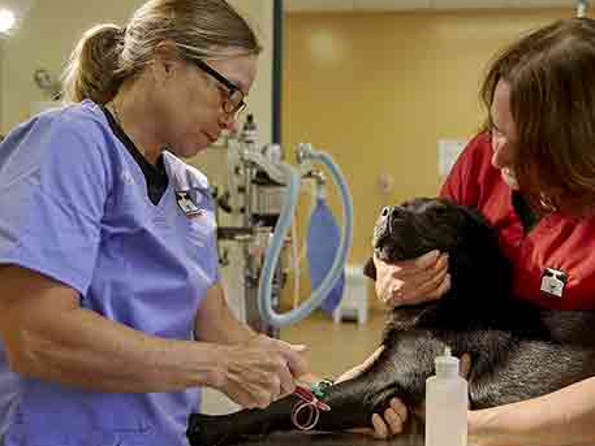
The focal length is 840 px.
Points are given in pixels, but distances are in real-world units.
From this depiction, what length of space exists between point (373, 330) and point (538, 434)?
424cm

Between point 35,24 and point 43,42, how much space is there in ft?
0.18

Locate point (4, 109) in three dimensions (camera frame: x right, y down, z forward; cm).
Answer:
(-92, -35, 264)

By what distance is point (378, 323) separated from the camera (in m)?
5.43

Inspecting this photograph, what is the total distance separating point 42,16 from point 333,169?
969 millimetres

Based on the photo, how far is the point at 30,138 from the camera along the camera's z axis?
3.10 feet

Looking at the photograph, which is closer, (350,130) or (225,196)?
(225,196)

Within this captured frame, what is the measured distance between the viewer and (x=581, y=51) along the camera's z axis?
1.02 metres

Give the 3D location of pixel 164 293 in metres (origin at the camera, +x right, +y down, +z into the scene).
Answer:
(-0.16, 0.09, 1.04)

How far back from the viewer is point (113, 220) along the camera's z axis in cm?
100

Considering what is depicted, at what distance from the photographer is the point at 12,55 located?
8.54ft

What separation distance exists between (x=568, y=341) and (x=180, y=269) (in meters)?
0.51

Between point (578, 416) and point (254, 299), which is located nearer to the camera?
point (578, 416)

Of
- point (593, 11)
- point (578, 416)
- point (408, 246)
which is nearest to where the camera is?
point (578, 416)

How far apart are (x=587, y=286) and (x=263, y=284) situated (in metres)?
1.19

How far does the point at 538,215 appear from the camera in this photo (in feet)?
3.84

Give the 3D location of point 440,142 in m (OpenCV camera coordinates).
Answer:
(1.02, -0.58, 5.94)

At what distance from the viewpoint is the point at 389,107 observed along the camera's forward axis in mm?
5983

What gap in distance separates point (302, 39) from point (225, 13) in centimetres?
505

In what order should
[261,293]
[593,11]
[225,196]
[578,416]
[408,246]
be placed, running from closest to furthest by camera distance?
[578,416]
[408,246]
[261,293]
[225,196]
[593,11]

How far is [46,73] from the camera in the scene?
250 centimetres

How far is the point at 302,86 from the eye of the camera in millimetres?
6069

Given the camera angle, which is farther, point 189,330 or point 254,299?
point 254,299
